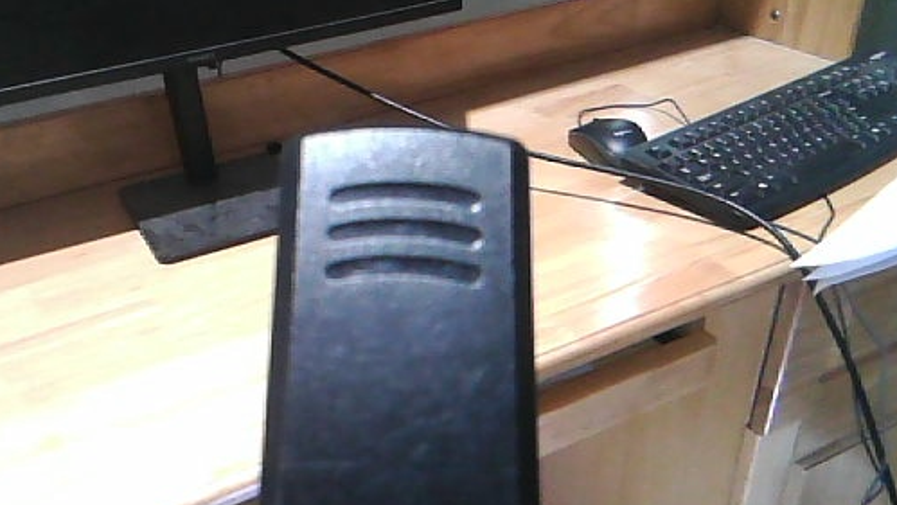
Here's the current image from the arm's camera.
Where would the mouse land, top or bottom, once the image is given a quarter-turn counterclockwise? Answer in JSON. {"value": "top"}
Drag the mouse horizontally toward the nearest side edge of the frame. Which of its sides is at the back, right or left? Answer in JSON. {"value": "left"}
